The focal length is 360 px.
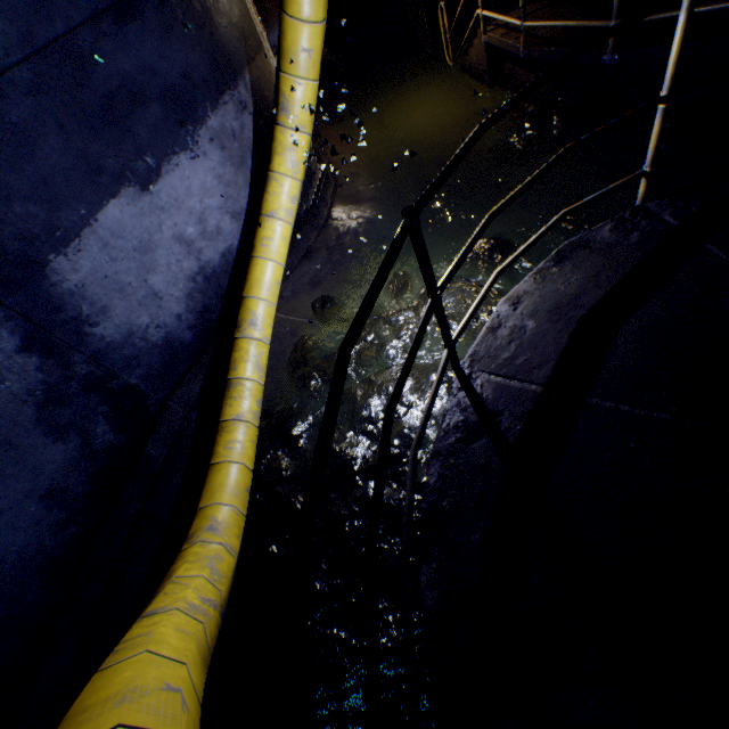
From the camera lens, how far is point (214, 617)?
1.95 m

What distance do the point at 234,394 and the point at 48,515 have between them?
1.71 m

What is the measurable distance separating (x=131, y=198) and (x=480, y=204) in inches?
162

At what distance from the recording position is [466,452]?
85.3 inches

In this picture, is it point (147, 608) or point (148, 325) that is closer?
point (147, 608)

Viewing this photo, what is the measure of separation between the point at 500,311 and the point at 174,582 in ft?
8.81

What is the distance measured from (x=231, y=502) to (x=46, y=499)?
1.50 m

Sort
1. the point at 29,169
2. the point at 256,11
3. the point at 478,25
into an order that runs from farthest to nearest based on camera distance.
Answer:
the point at 478,25 → the point at 256,11 → the point at 29,169

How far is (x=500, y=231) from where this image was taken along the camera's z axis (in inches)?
179

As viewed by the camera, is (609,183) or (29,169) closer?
(29,169)

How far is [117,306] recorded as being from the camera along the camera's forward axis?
3.41 metres

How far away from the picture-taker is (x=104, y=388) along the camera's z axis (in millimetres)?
3393

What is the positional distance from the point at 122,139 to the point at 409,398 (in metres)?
3.39

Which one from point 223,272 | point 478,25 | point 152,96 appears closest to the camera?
point 152,96

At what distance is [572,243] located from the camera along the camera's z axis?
2.76 m

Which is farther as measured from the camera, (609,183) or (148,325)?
(609,183)

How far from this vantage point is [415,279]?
4.38 metres

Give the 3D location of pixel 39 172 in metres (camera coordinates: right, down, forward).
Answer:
(-2.47, -1.46, 2.76)

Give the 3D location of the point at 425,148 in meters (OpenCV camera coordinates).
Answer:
(1.07, -3.79, 6.39)

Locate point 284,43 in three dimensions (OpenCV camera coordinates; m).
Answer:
(-0.75, -2.98, 3.39)

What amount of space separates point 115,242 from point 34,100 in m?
1.04

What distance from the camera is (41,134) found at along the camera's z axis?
8.94ft

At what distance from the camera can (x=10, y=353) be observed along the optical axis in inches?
109
